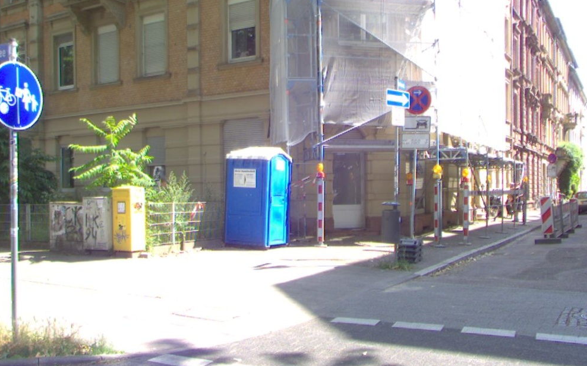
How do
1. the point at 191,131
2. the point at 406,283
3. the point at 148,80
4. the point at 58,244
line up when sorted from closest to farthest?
the point at 406,283 < the point at 58,244 < the point at 191,131 < the point at 148,80

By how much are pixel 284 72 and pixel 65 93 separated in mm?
11116

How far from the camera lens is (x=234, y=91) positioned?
17733 millimetres

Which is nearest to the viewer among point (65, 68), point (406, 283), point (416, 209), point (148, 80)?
point (406, 283)

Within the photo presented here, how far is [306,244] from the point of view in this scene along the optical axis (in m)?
14.6

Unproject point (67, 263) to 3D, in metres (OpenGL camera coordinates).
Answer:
(-4.24, -1.45, -10.73)

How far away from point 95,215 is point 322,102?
7341mm

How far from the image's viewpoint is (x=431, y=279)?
10.1 metres

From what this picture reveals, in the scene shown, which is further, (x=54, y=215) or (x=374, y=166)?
(x=374, y=166)

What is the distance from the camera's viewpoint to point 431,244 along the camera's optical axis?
51.3ft

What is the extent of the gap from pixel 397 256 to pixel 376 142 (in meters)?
3.07

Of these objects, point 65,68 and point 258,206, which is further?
point 65,68

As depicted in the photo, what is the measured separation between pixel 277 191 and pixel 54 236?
16.4ft

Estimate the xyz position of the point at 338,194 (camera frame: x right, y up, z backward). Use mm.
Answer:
(1319, -333, -17388)

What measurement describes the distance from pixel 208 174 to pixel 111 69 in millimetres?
5977

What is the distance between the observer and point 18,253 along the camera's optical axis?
481 inches

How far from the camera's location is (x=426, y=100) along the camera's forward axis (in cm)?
1210

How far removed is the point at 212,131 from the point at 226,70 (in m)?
1.85

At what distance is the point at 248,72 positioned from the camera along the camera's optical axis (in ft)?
57.4

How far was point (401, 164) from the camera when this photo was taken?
17.6 m

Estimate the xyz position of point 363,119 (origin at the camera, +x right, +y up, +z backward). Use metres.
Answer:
(2.06, 1.79, -17.27)

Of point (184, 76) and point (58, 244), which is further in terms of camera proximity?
point (184, 76)

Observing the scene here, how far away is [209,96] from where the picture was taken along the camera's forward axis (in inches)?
714
